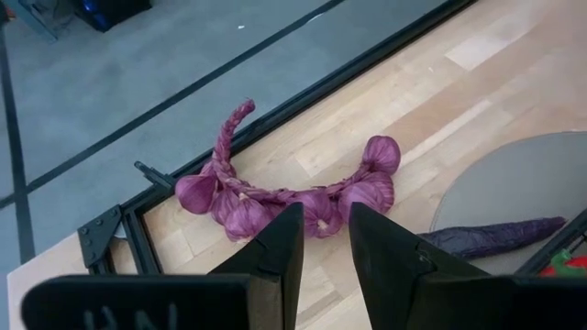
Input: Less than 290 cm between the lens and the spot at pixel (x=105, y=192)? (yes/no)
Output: Yes
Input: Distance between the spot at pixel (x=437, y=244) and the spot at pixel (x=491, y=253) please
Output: 6 cm
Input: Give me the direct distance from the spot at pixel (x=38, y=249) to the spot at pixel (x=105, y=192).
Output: approx 43 cm
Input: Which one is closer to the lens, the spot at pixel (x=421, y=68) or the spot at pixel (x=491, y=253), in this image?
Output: The spot at pixel (x=491, y=253) sits closer.
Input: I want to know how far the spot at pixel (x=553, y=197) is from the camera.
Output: It's 33 cm away.
